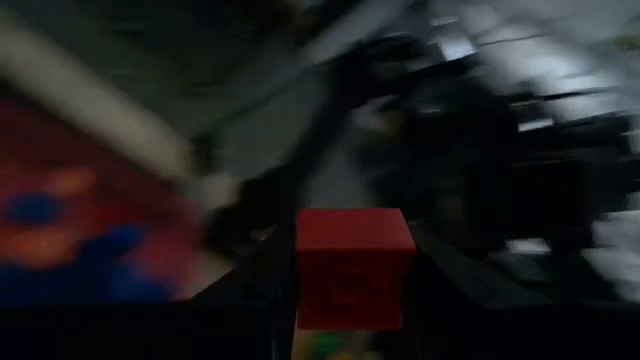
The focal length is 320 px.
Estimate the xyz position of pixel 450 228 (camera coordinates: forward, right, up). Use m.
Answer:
(0.210, 0.083, -0.030)

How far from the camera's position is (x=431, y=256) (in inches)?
3.10

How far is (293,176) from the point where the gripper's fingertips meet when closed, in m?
0.35

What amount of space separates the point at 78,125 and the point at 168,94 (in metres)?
1.85

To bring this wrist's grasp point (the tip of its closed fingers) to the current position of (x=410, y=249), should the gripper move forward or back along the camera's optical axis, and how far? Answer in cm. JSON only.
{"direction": "back", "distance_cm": 2.5}

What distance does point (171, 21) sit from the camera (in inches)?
96.15

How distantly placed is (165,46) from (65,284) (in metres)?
2.53

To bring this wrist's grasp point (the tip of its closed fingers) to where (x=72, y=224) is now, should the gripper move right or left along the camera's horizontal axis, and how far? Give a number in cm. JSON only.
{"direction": "left", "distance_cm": 26.7}

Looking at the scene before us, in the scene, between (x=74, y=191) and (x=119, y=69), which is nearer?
(x=74, y=191)

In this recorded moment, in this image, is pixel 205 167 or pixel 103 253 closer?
pixel 103 253

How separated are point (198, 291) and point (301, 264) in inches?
15.81

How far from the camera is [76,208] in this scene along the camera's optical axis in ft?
1.13

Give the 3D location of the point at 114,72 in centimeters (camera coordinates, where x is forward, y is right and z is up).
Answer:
(176.6, -114.5, 60.9)

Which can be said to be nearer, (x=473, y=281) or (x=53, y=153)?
(x=473, y=281)

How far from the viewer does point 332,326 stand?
9.3cm

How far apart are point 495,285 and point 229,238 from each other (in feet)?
1.47

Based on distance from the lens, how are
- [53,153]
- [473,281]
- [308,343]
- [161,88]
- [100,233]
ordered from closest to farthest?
1. [473,281]
2. [53,153]
3. [100,233]
4. [308,343]
5. [161,88]

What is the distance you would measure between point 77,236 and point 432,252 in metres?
0.37

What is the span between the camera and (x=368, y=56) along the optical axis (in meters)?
0.49

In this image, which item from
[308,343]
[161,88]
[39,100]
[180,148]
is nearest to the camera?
[39,100]

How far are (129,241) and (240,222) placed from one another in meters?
0.14

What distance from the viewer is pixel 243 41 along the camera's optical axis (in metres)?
2.79

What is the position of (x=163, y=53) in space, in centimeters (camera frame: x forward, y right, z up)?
(232.5, -115.0, 93.8)

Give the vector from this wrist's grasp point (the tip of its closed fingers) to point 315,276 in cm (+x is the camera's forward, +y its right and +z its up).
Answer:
(-2.3, -1.2, -0.6)

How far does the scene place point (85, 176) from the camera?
35.1cm

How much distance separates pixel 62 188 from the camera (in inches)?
13.26

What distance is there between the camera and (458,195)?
0.686 feet
